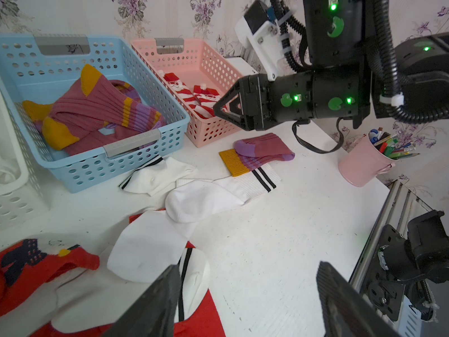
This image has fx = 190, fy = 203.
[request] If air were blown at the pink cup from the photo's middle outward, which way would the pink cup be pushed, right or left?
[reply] right
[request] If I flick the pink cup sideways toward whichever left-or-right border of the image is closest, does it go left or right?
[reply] right
